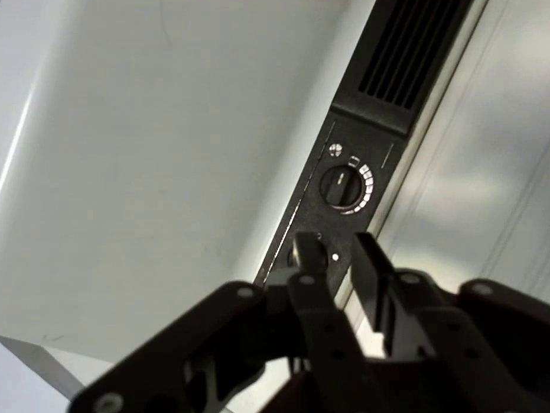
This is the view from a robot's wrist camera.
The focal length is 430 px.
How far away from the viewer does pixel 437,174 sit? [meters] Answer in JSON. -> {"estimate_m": 0.253}
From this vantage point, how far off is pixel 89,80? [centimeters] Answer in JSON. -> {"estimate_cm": 17.9}
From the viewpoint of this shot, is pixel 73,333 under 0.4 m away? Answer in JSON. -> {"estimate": true}
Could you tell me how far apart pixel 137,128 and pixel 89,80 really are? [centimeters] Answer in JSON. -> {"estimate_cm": 3.0}
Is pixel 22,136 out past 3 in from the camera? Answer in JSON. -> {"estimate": true}
